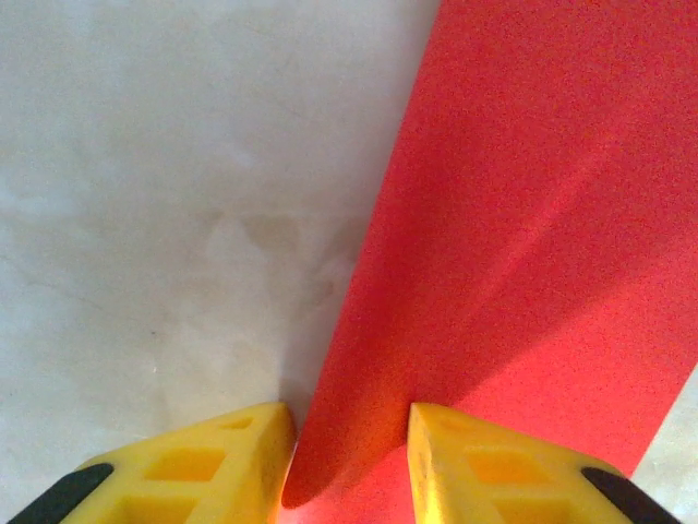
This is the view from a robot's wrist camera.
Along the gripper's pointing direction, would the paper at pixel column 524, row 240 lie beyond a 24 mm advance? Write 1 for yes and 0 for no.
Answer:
0
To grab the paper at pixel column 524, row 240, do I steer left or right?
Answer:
right
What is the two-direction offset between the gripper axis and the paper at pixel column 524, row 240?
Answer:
right: 37 mm and up: 38 mm
